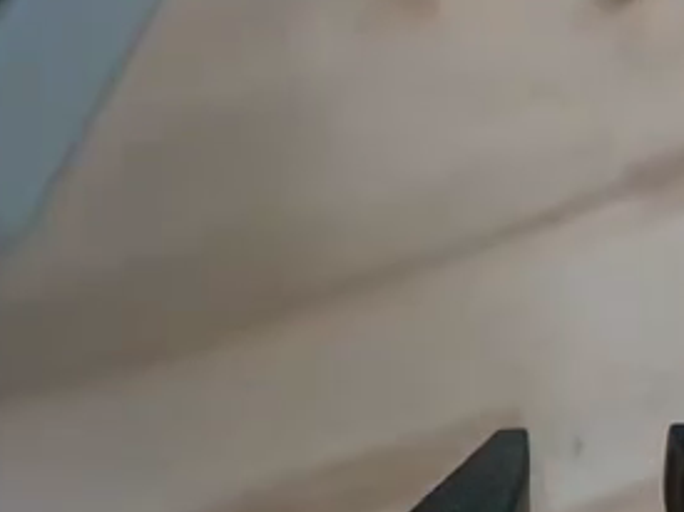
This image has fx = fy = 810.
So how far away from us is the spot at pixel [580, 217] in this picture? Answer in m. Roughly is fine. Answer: 0.28 m
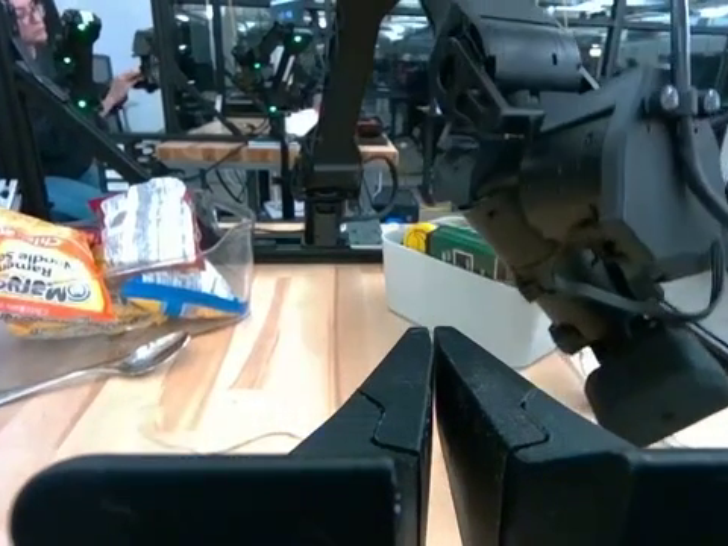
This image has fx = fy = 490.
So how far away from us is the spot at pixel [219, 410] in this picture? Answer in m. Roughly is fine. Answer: 0.38 m
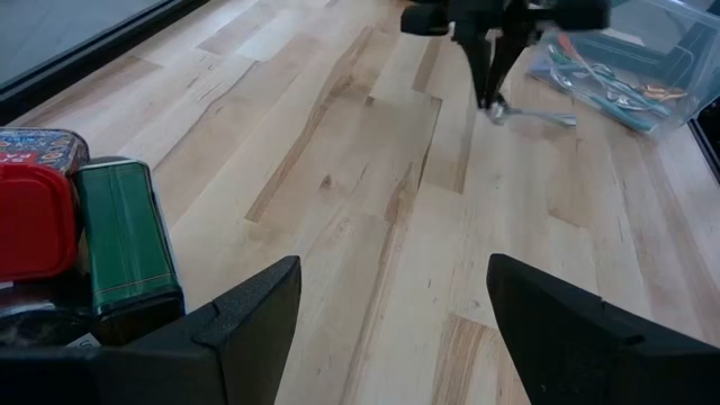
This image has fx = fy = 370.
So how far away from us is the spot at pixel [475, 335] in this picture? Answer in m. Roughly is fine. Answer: 0.27 m
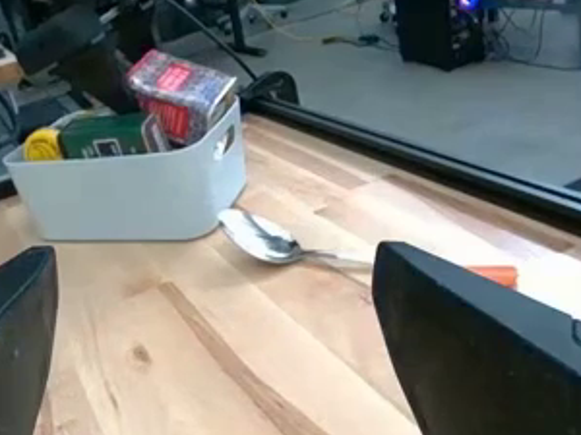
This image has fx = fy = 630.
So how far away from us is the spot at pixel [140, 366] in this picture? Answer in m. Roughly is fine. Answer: 0.39 m
